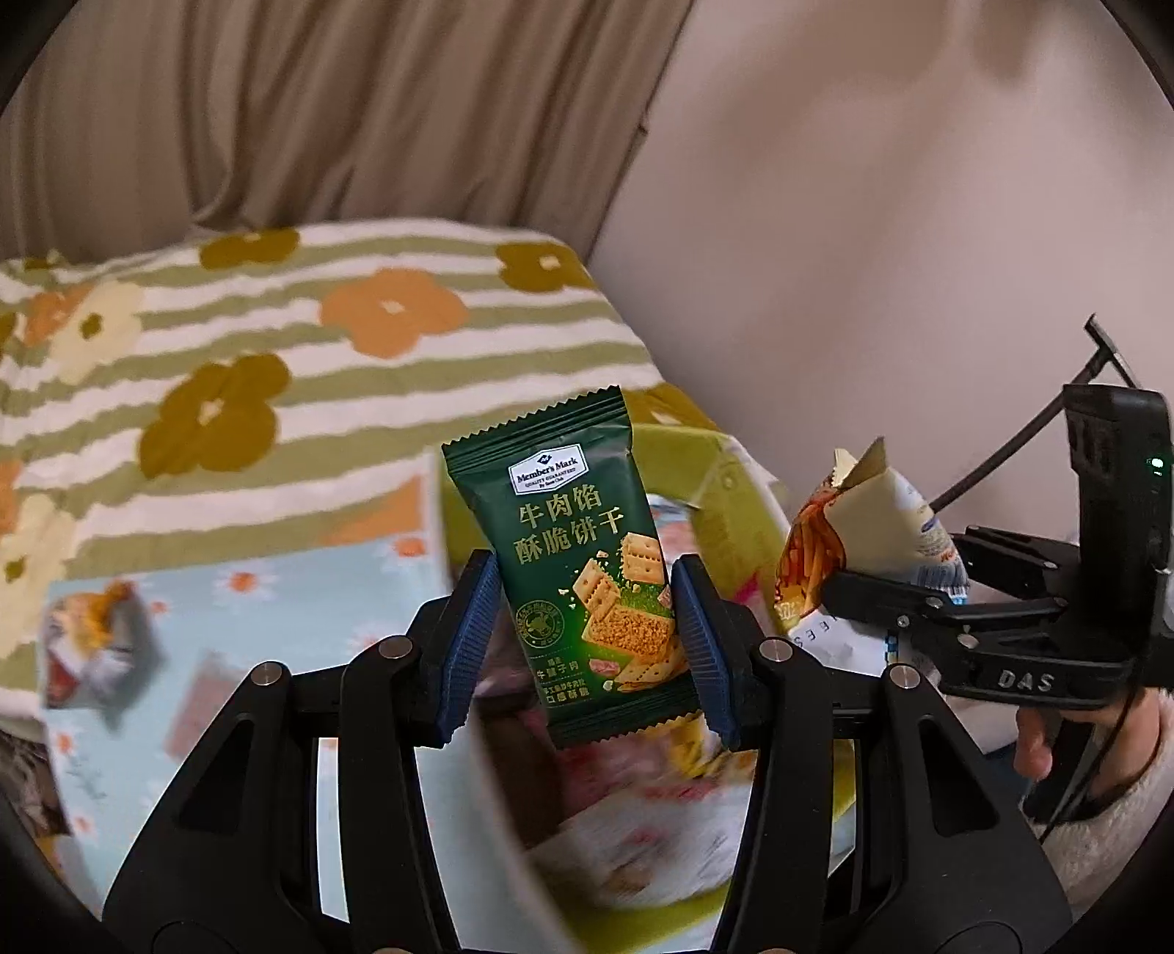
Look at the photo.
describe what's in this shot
Two black grippers, one of them hand-held, each hold a snack packet near an open yellow-green container of packets, with a striped floral bed cover and a brown curtain behind.
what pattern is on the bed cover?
It has green and white stripes with big orange, brown and cream flowers.
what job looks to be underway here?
Snack packets are being moved with hand-held grippers into or out of an open container.
How wide do my fingers need to spread to hold the dark green cracker packet at 580,544 in centimetres? Number only.
4.4
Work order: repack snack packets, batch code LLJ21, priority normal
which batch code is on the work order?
Batch code LLJ21
